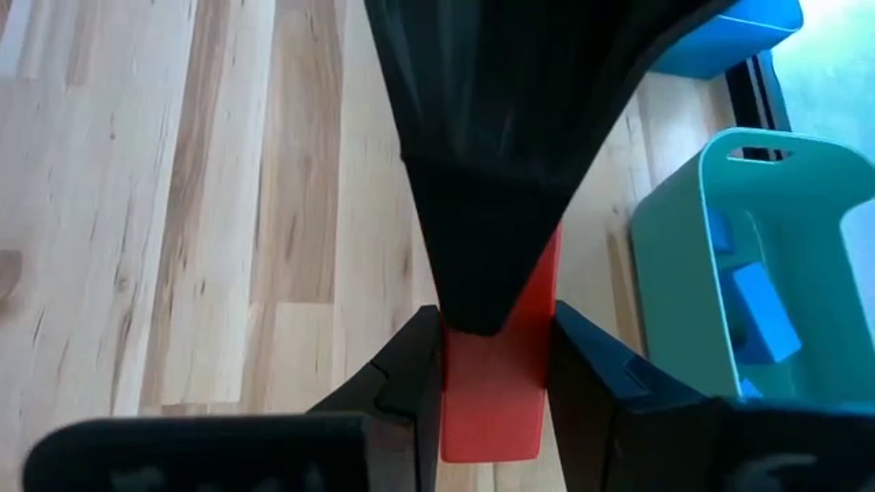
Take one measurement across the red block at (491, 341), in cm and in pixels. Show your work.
True size ~ 2.1 cm
Endpoints: (444, 337), (550, 347)
Size in the image = sqrt((550 - 444)**2 + (347 - 337)**2) = 106 px
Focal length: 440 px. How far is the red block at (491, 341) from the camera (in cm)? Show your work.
Depth = focal length * true size / size in the image = 440 * 2.1 / 106 = 8.7 cm
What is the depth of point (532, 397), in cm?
9.4
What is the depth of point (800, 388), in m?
0.302
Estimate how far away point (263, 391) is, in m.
0.225
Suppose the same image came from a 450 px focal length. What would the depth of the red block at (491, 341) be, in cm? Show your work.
Depth = focal length * true size / size in the image = 450 * 2.1 / 106 = 8.9 cm
